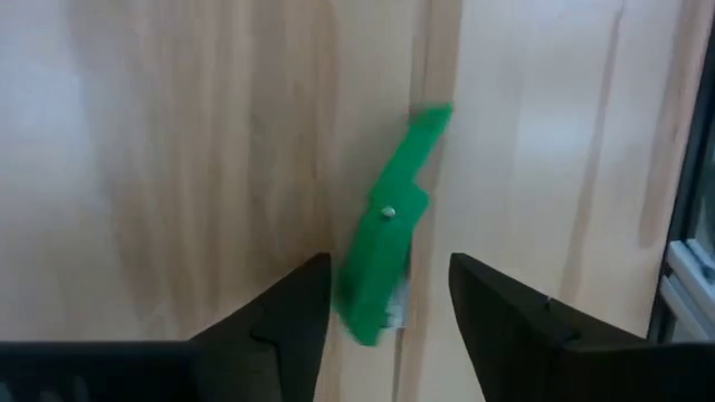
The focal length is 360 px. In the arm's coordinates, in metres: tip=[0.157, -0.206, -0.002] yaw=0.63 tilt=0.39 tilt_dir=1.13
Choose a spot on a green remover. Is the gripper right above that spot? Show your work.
Green remover: pixel (385, 228)
Spot straight below the gripper: (393, 267)
Gap right in the image ≈ -0.003 m
Gap up in the image ≈ 0.013 m
Image right, in the arm's axes = (cos(yaw), sin(yaw)) = (cos(0.63), sin(0.63)) = (0.808, 0.589)
Image up, in the arm's axes = (-sin(yaw), cos(yaw)) = (-0.589, 0.808)
Move = gap right · image right + gap up · image up = -0.003 · (0.808, 0.589) + 0.013 · (-0.589, 0.808) = (-0.010, 0.009) m
New position = tip + move = (0.157, -0.206) + (-0.010, 0.009) = (0.147, -0.197) m
Distance to move = √((-0.010)² + 0.009²) = 0.013 m
Lined up (within 0.02 m)? 0.013 < 0.02, so yes
